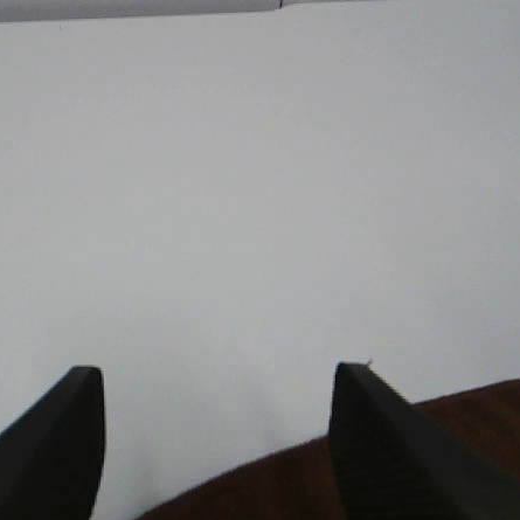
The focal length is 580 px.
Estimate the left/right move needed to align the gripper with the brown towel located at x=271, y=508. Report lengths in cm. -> 2.3 to the right
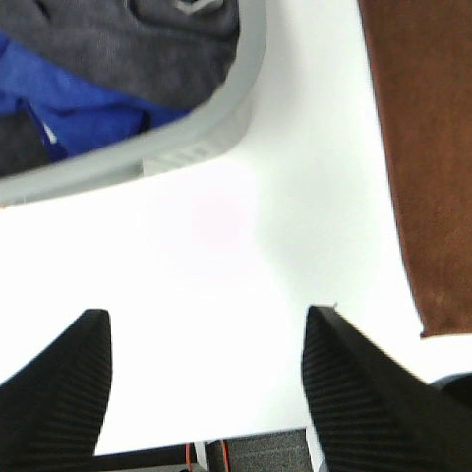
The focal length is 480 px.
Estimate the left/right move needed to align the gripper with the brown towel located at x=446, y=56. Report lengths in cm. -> 17.7 to the right
